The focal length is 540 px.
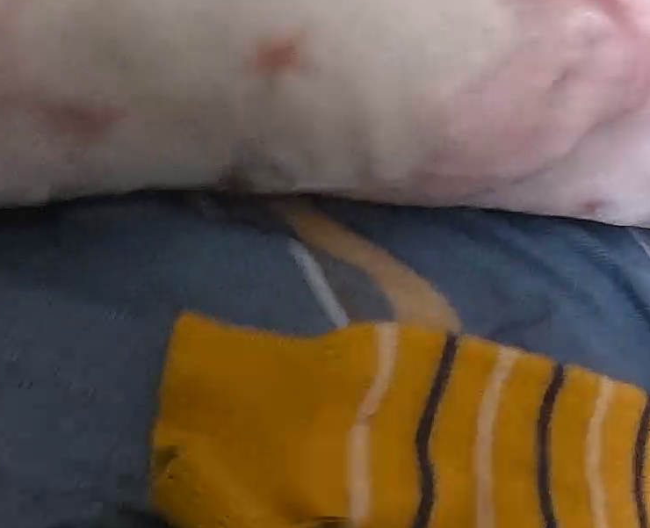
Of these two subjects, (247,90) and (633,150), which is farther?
(633,150)

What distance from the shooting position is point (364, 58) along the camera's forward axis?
0.153 metres

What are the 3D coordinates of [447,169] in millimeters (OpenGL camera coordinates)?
(42, 33, -181)

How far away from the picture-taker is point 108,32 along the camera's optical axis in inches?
4.85

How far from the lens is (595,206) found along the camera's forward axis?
220 millimetres

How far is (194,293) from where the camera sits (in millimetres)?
147

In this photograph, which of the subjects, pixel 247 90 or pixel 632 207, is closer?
pixel 247 90

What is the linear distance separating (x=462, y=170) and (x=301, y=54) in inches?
2.75

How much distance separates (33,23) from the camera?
0.115 meters

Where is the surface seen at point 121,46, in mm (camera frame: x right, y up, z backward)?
(-49, 59, -125)

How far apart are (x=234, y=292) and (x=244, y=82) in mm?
59

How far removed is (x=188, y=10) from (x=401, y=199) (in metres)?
0.097

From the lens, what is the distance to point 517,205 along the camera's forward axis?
20.7 cm

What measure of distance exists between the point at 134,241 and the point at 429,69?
0.347 feet

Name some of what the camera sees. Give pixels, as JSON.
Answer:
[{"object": "pink blanket", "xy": [214, 4]}, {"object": "yellow striped garment", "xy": [564, 514]}]

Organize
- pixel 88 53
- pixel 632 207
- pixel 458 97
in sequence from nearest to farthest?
pixel 88 53 < pixel 458 97 < pixel 632 207

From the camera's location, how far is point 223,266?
155 mm

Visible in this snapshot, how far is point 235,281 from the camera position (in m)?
0.153
